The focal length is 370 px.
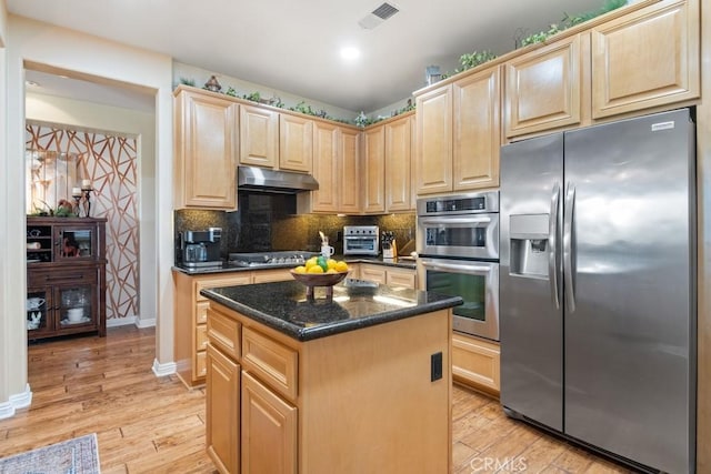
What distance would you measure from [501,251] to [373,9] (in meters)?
1.93

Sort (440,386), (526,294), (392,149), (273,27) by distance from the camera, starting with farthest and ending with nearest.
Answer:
(392,149) > (273,27) > (526,294) > (440,386)

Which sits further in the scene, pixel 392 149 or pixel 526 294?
pixel 392 149

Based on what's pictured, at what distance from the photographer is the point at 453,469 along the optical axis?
1.97m

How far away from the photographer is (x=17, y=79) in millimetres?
2650

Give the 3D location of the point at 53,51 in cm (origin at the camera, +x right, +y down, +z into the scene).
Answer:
(-232, -143, 281)

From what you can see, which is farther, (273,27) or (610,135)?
(273,27)

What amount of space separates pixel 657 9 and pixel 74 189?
226 inches

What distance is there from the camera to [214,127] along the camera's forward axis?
131 inches

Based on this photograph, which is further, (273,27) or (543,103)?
(273,27)

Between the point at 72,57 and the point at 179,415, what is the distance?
9.44ft

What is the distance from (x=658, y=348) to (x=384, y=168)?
2.93 metres

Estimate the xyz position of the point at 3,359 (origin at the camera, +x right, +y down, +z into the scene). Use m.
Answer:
(-2.47, 0.86, 2.56)

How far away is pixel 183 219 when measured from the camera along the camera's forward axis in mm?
3525

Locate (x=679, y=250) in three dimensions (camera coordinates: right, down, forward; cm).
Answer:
(158, 6, 178)

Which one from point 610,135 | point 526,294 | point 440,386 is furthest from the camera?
point 526,294

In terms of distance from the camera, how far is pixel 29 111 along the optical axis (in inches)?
155

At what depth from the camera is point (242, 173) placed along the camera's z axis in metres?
3.47

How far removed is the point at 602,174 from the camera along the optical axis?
201 cm

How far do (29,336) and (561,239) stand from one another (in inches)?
211

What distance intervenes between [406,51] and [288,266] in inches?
86.6

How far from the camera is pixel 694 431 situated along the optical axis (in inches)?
71.0

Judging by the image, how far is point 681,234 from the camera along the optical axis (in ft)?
5.81
